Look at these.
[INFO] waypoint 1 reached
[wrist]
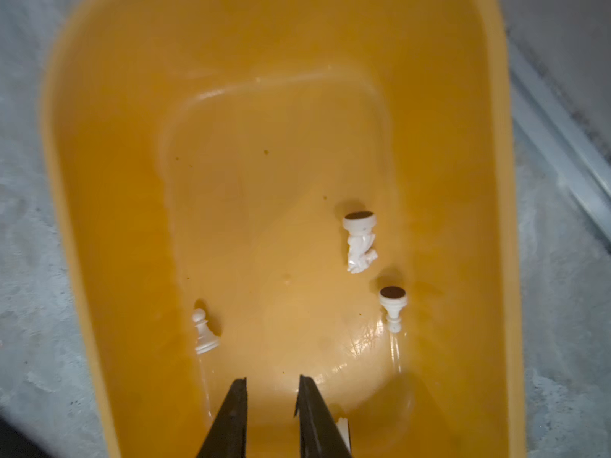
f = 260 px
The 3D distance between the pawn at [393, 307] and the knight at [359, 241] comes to 0.040 m.
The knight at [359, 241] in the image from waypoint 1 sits 0.147 m from the camera.
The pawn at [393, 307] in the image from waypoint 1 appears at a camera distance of 0.151 m.
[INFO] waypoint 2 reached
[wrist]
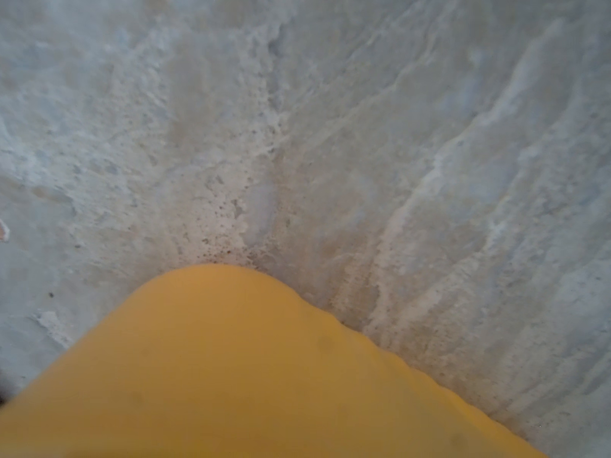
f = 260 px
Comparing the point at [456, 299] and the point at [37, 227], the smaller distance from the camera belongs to the point at [37, 227].
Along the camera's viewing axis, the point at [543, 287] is 0.106 m out.
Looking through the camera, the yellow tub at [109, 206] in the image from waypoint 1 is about 0.110 m away.
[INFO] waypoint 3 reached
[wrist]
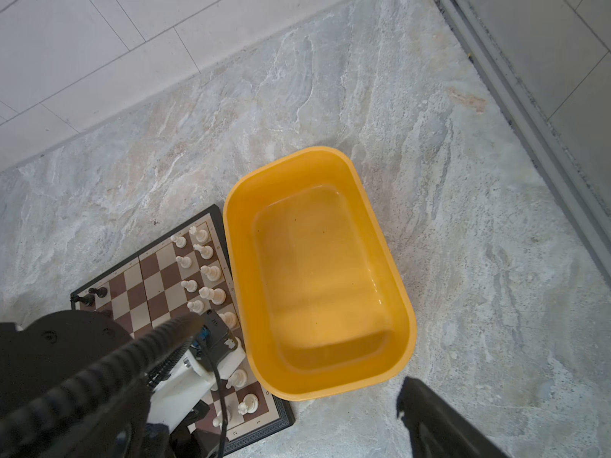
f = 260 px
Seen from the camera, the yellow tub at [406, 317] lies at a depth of 0.242 m.
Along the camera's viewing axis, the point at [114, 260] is 0.406 m out.
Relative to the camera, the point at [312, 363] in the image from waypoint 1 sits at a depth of 0.161 m.
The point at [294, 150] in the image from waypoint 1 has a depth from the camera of 0.153 m.
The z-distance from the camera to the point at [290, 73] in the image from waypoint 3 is 0.463 m.
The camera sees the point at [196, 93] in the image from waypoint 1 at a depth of 0.143 m.
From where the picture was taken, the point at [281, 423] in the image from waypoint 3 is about 0.273 m away.
